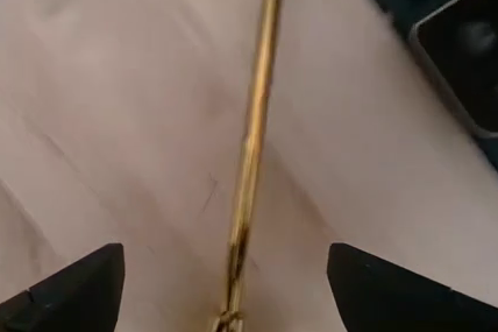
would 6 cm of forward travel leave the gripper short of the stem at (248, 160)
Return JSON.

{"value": false}

